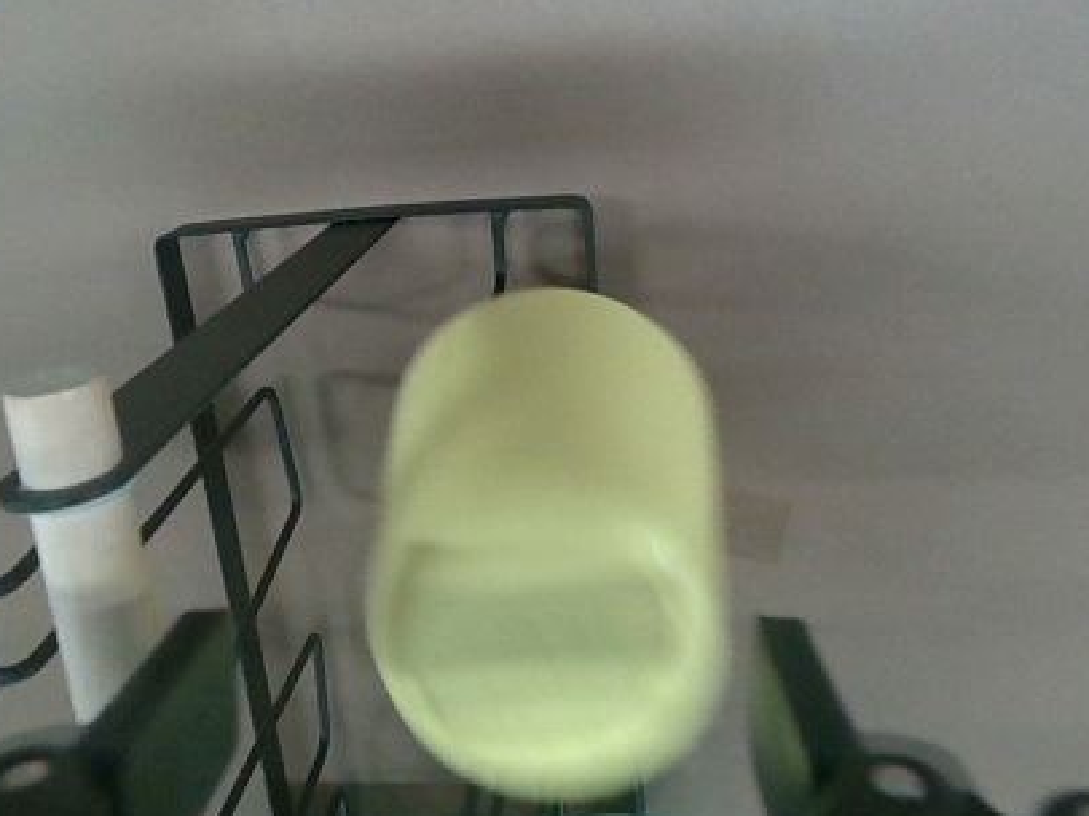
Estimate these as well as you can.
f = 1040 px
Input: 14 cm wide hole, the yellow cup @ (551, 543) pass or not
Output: Yes
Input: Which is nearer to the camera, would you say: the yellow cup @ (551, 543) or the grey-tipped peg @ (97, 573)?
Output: Weighing the yellow cup @ (551, 543) against the grey-tipped peg @ (97, 573) for camera distance, the nearer is the grey-tipped peg.
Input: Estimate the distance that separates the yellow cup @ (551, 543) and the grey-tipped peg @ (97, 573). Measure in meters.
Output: The 3D distance between the yellow cup @ (551, 543) and the grey-tipped peg @ (97, 573) comes to 0.071 m.
